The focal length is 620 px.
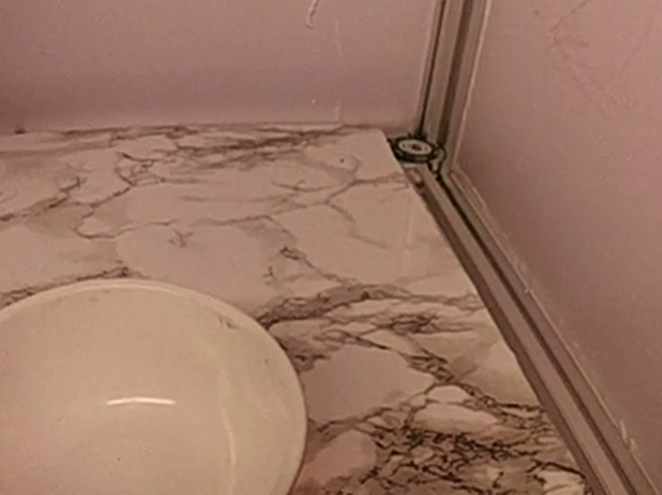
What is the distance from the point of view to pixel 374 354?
0.895ft

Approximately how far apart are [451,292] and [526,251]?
0.360 ft

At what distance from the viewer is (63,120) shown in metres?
0.459

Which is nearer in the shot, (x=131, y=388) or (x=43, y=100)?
(x=131, y=388)

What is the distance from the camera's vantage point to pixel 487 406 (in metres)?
0.250

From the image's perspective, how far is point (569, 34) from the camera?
33.7 cm

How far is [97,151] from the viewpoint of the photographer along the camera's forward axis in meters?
0.409

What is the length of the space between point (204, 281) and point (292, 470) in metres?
0.165

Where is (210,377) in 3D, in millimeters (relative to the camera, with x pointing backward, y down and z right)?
(-201, 43, -41)

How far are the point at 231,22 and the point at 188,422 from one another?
33.6 cm

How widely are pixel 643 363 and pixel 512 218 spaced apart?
0.159 meters

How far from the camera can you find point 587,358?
330mm

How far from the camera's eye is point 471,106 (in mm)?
483

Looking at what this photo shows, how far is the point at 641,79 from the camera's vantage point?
0.910ft

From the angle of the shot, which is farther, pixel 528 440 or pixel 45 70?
pixel 45 70

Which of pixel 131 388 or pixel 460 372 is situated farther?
pixel 460 372

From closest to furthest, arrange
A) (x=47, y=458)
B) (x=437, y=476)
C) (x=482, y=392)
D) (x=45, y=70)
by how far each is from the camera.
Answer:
(x=47, y=458)
(x=437, y=476)
(x=482, y=392)
(x=45, y=70)

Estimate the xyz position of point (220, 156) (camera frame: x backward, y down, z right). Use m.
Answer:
(-0.416, -0.062, -0.076)

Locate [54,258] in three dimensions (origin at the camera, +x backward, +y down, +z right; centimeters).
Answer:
(-30.6, 0.6, -14.7)

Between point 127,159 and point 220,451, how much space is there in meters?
0.264

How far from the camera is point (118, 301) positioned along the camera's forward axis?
8.19 inches

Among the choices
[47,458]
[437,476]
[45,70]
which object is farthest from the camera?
[45,70]

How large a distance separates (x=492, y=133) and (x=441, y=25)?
101 mm
